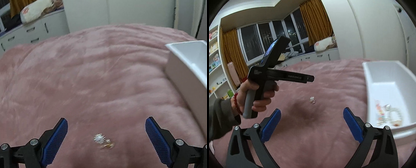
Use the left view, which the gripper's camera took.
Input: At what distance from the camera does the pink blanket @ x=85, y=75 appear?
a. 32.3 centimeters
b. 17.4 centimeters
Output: a.
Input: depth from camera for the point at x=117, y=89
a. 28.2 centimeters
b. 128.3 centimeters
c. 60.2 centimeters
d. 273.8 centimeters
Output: a.
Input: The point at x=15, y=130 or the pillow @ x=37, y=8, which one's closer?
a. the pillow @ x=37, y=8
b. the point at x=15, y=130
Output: b.
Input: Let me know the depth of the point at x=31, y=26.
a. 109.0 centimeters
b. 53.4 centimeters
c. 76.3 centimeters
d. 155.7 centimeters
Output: a.
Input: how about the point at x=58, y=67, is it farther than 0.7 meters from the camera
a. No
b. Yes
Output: a.
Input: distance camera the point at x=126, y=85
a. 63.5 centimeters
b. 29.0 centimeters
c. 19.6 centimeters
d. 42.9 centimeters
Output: b.
